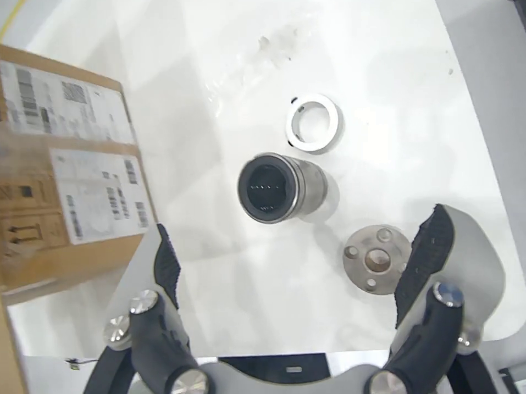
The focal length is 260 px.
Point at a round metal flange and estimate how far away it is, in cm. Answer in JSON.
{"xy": [375, 254], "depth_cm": 21.3}
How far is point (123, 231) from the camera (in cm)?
29.2
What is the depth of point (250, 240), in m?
0.28
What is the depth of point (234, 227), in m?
0.29
